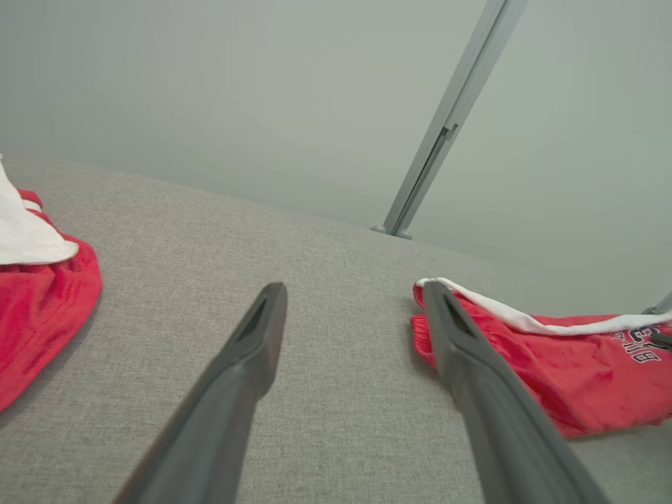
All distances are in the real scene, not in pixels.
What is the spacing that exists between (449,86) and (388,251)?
39.7cm

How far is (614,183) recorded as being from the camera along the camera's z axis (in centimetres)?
78.2

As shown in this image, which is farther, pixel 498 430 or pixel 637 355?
pixel 637 355

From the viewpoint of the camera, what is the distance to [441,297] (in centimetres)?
9.2

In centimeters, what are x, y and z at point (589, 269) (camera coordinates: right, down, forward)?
(74.6, 5.4, 95.2)

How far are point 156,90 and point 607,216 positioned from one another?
41.83 inches

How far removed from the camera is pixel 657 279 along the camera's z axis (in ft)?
3.260

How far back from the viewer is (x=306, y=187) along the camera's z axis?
725 millimetres

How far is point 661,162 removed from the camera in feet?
2.459

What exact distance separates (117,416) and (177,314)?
0.076 meters

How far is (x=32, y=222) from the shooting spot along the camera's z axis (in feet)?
0.810

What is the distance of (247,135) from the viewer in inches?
25.60

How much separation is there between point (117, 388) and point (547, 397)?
1.002ft

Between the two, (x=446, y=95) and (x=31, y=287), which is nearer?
(x=31, y=287)

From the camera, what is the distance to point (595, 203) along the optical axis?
32.06 inches

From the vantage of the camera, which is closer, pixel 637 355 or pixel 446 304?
pixel 446 304

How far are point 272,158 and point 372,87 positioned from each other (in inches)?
9.16

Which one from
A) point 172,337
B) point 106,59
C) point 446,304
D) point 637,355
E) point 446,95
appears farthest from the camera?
point 446,95

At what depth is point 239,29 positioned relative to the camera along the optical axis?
54.6 cm

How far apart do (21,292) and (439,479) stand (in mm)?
272

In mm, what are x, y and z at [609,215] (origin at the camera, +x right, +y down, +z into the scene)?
(716, -94, 838)

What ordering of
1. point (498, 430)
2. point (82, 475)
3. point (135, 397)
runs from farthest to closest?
point (135, 397), point (82, 475), point (498, 430)

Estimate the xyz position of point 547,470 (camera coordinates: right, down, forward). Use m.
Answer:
(0.033, 0.035, 0.051)
